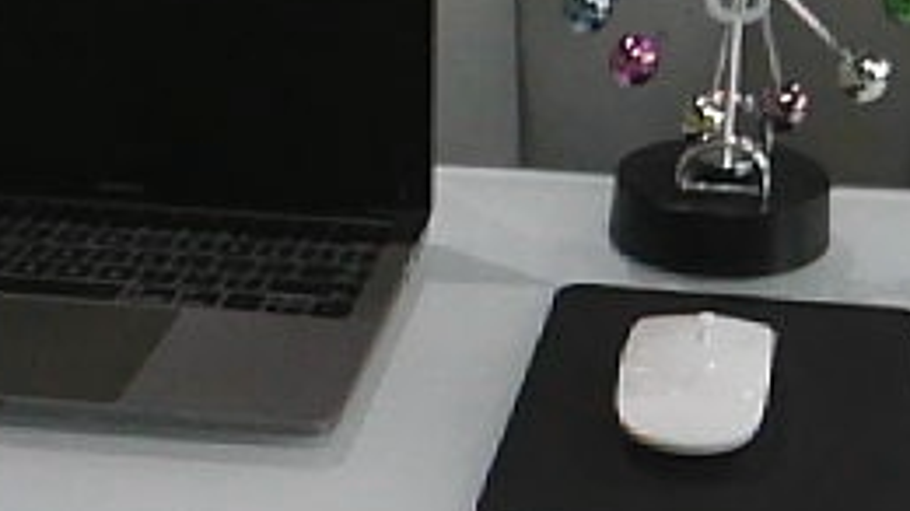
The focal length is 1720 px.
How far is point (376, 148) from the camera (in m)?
0.819
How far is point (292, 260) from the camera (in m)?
0.777
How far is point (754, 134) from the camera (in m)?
0.814
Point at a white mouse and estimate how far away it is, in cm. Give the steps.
Pixel: (691, 369)
Edges: (622, 373), (767, 392)
Size in the image = sqrt((767 - 622)^2 + (392 - 373)^2) = 146 px
True size ≈ 5.6 cm
Distance = focal length * true size / size in the image = 1720 * 5.6 / 146 = 66.0 cm
